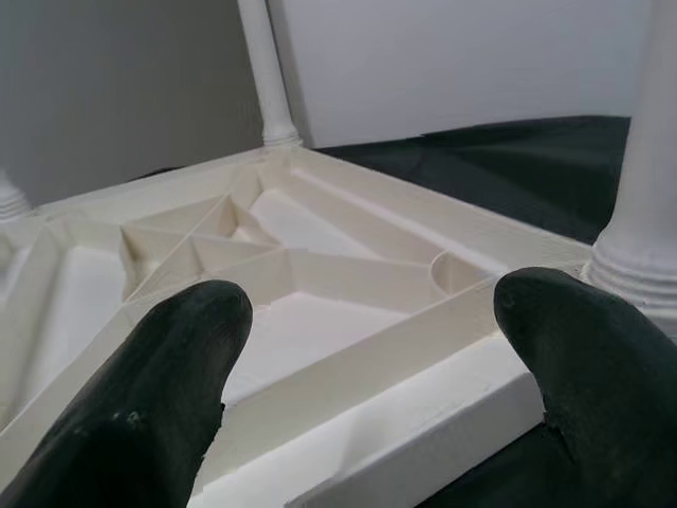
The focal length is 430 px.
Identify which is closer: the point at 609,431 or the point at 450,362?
the point at 609,431

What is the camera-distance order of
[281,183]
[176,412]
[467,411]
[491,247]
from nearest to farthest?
1. [176,412]
2. [467,411]
3. [491,247]
4. [281,183]

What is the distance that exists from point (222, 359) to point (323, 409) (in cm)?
10.9

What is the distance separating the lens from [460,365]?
0.20 meters

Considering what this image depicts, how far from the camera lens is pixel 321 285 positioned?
0.902 ft

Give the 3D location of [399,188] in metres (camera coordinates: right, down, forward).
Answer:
(0.049, -0.048, 0.347)

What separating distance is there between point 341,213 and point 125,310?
0.19 m

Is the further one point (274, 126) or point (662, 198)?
point (274, 126)

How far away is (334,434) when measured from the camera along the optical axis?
6.77 inches

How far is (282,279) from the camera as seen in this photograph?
0.28 meters

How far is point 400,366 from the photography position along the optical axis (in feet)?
0.63

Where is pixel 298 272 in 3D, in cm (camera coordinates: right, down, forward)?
(-2.6, 1.6, 28.2)

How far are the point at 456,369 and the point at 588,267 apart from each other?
3.13 inches

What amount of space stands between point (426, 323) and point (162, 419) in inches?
5.94

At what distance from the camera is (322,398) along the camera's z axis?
0.18m

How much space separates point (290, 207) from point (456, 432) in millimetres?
330

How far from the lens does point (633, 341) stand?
65 millimetres

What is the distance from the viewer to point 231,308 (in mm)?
89

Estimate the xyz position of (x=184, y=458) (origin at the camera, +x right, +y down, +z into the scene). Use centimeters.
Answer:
(-2.4, 3.3, 6.7)

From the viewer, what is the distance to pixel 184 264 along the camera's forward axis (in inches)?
12.75

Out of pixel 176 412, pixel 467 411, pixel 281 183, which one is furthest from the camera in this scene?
pixel 281 183

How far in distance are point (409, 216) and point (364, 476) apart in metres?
0.22

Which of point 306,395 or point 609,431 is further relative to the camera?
point 306,395
